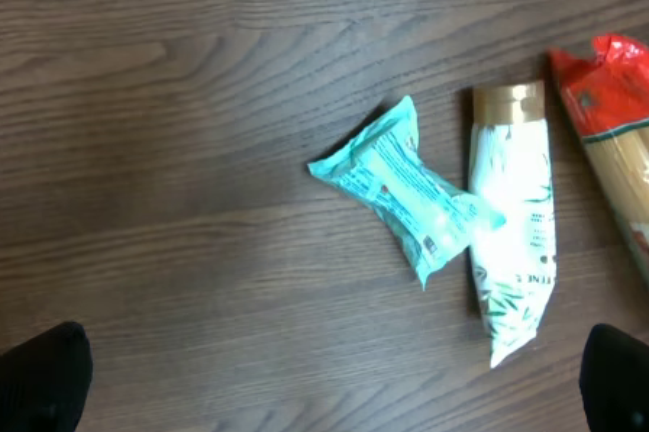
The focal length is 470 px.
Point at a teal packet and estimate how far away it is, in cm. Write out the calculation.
Pixel: (432, 215)
Opposite edges: (359, 133), (449, 259)
Size in the image = sqrt((449 - 359)^2 + (259 - 133)^2) = 155 px
Physical size ≈ 11.2 cm
Depth = focal length * physical size / size in the image = 470 * 11.2 / 155 = 34.0 cm
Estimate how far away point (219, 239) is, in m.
0.345
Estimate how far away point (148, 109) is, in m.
0.324
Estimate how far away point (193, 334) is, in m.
0.353
